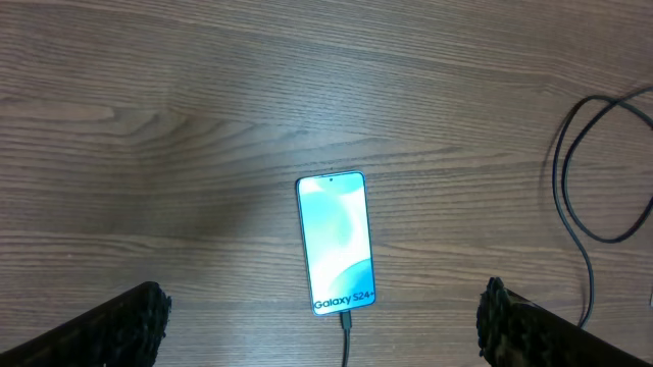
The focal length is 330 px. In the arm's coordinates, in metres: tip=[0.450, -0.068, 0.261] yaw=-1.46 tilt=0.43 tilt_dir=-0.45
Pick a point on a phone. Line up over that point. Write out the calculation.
Phone: pixel (332, 199)
Where the gripper would land: (265, 192)
Error right in the image: about 0.071 m
Error up in the image: about -0.007 m
Image right, in the arm's axes = (cos(yaw), sin(yaw)) = (cos(-1.46), sin(-1.46)) = (0.111, -0.994)
Image up, in the arm's axes = (-sin(yaw), cos(yaw)) = (0.994, 0.111)
Move = error right * image right + error up * image up = 0.071 * (0.111, -0.994) + (-0.007) * (0.994, 0.111) = (0.001, -0.071) m
New position = tip + move = (0.450, -0.068) + (0.001, -0.071) = (0.451, -0.139) m
Length of the move = sqrt(0.001^2 + (-0.071)^2) = 0.071 m
Lined up before the move (within 0.02 m)? 0.071 >= 0.02, so no
